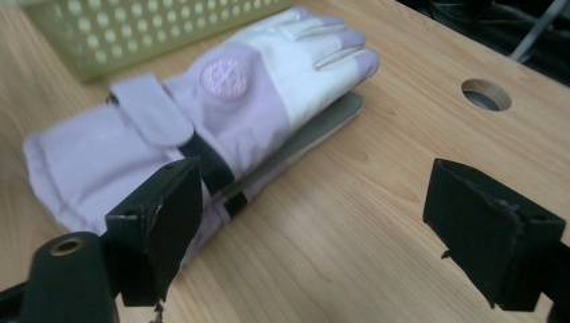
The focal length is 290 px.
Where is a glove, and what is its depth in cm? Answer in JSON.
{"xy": [222, 113], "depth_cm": 17.3}
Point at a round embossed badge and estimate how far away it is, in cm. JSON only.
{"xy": [225, 76], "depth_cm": 17.9}
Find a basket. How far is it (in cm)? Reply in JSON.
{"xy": [104, 34], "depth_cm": 25.6}
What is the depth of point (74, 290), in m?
0.048
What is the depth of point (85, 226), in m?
0.132
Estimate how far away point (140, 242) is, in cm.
6.3
